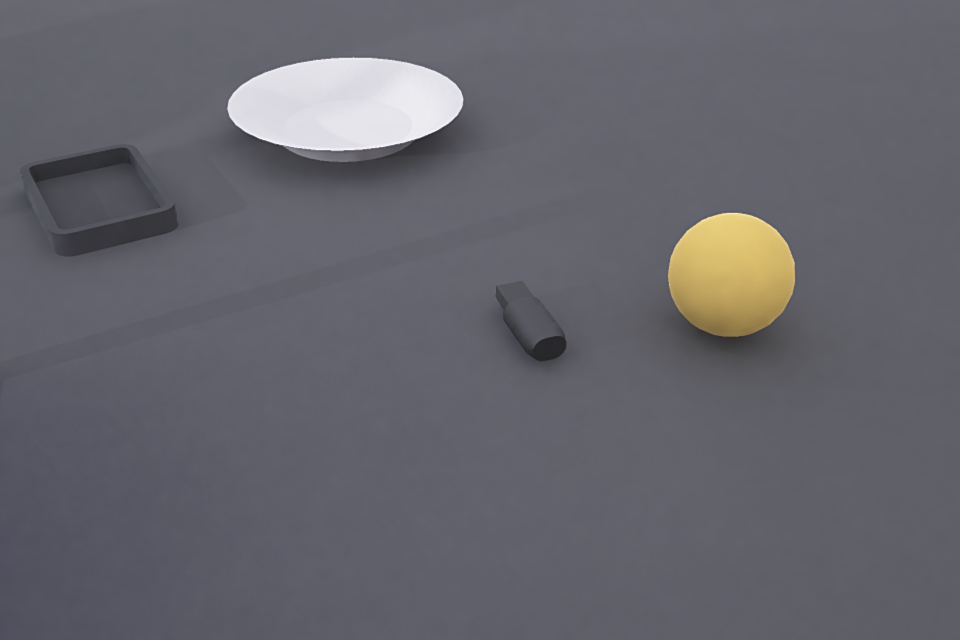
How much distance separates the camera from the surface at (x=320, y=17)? about 0.824m
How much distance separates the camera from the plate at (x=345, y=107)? about 0.669m
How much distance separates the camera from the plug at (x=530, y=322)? about 0.454m
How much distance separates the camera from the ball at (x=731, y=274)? about 0.437m
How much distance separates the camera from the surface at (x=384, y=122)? about 0.651m
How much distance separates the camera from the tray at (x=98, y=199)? about 0.566m
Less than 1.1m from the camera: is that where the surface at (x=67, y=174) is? yes
